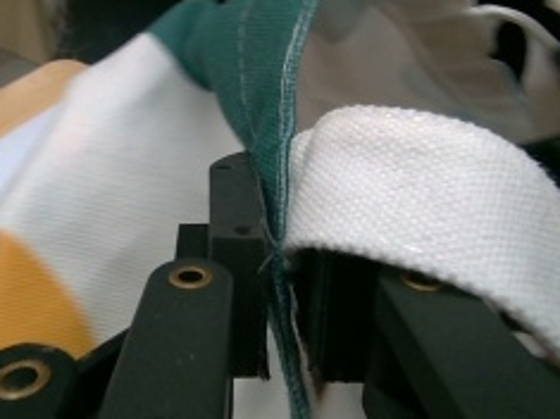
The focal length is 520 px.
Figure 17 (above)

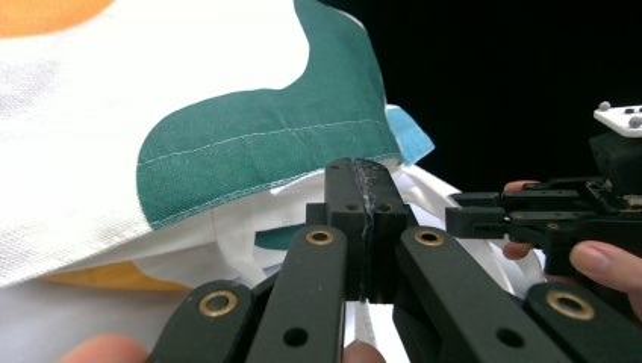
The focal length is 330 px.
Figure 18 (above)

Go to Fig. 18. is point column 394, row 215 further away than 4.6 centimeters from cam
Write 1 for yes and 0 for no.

1

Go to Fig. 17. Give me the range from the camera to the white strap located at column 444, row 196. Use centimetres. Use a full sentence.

The range from the camera to the white strap located at column 444, row 196 is 8.4 centimeters.

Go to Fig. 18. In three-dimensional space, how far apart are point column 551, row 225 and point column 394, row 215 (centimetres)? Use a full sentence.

From point column 551, row 225 to point column 394, row 215 it is 18.6 centimeters.

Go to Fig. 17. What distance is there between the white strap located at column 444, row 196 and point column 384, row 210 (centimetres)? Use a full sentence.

The direct distance between the white strap located at column 444, row 196 and point column 384, row 210 works out to 0.9 centimeters.

